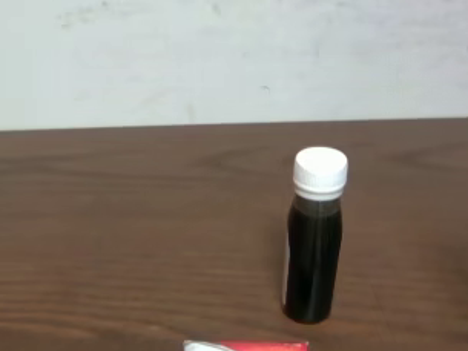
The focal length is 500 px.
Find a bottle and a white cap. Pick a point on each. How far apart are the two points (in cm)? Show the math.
Bottle: at (313, 216), depth ~ 28.8 cm
White cap: at (319, 163), depth ~ 27.4 cm
Difference across the image ~ 2.9 cm
Depth difference = 28.8 - 27.4 = 1.4 cm
Straight-line distance = sqrt(difference across the image**2 + depth difference**2) = sqrt(2.9**2 + 1.4**2) = 3.2 cm
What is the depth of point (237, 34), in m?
0.533
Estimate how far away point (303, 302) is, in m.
0.322
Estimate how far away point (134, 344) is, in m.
0.325
